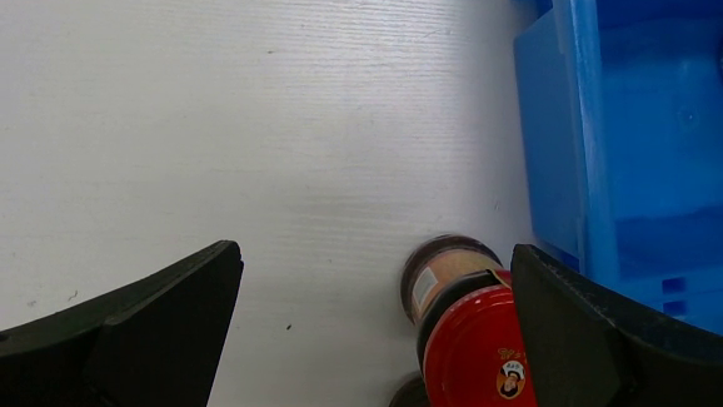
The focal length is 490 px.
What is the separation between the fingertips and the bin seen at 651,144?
25.1 cm
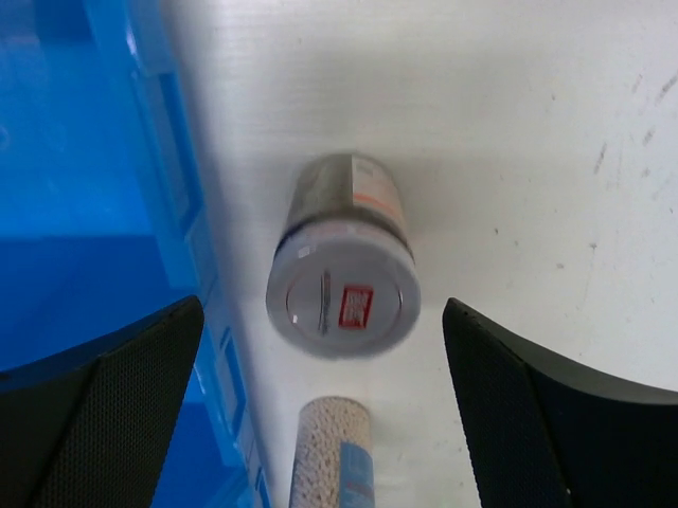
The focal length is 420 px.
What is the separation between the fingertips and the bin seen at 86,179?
17.0 cm
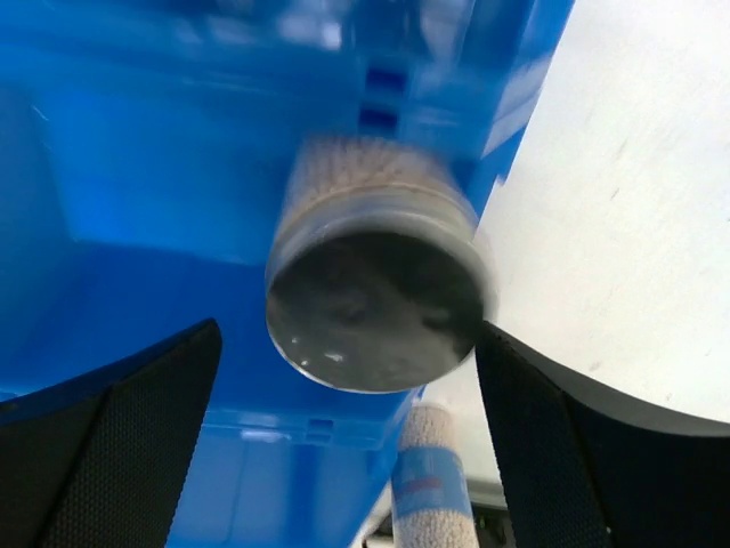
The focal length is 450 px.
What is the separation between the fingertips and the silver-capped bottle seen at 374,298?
4.1 cm
